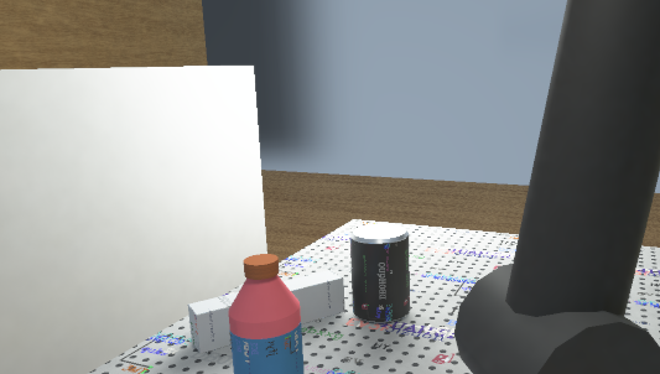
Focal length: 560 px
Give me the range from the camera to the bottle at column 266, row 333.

484 mm

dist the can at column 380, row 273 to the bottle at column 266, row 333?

222 mm

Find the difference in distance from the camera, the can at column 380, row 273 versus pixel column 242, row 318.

187 mm

